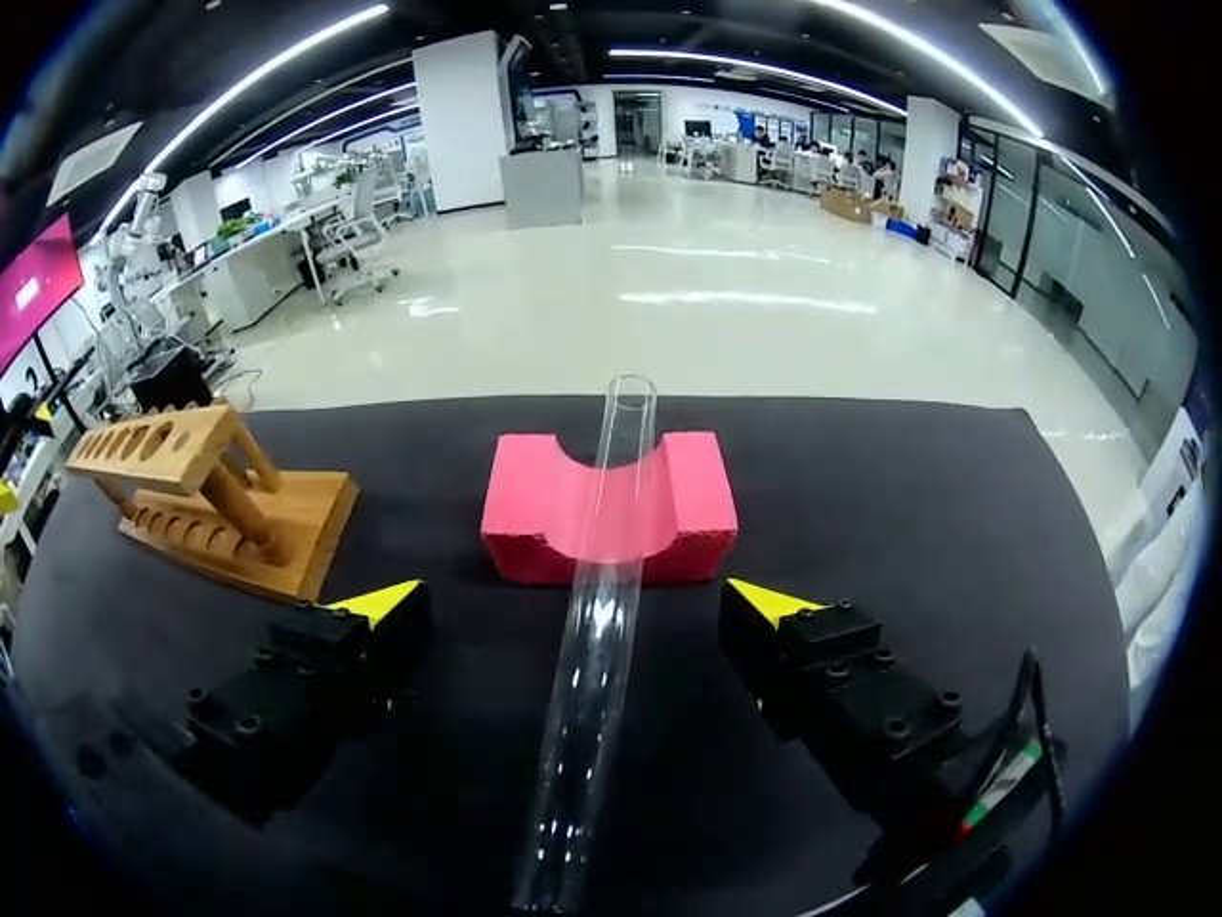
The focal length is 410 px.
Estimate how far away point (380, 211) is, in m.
3.827
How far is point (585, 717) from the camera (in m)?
0.105
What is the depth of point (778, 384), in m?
1.545
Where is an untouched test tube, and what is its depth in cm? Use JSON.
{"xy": [608, 558], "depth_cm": 12.8}
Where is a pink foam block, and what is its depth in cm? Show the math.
Pixel: (531, 530)
Endpoints: (485, 508), (734, 508)
Span in pixels = 734 - 485 = 249 px
Real span: about 7.9 cm
Distance from the camera = focal length * real span / span in pixels = 410 * 7.9 / 249 = 13.0 cm
